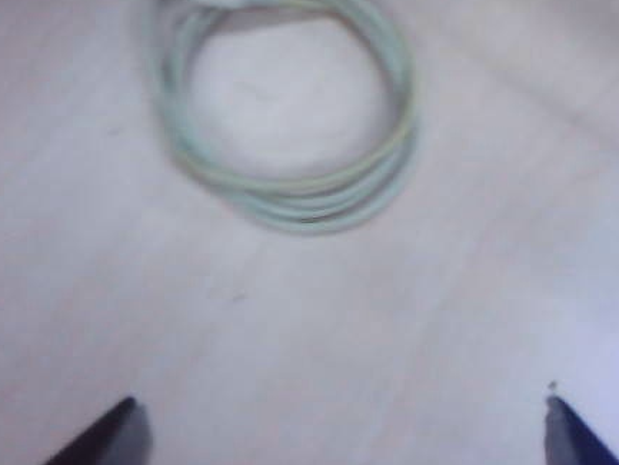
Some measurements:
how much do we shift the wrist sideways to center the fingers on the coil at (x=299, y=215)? I'd say 0.9 inches left.
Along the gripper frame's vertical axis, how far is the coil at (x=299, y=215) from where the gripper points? Go 1.3 inches down.
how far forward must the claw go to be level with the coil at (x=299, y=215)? Looks like 3.8 inches.
